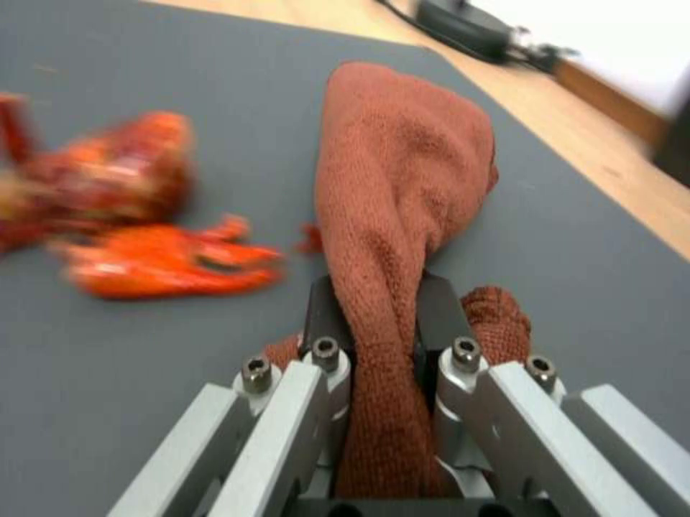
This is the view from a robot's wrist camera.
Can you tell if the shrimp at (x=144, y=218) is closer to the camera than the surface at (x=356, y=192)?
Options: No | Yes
No
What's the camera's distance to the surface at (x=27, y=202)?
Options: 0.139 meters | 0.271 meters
0.139 meters
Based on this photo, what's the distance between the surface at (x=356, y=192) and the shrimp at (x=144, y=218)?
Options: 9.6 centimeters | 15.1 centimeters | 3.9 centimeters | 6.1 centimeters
9.6 centimeters
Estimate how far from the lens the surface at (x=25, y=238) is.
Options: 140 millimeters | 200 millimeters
140 millimeters
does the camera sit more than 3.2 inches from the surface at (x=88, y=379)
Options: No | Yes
Yes
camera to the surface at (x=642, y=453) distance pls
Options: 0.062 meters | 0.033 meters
0.062 meters
